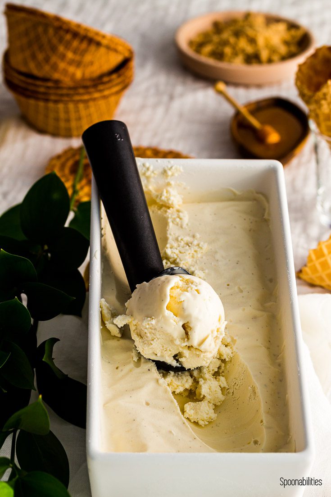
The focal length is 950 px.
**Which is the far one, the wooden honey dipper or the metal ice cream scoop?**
The wooden honey dipper.

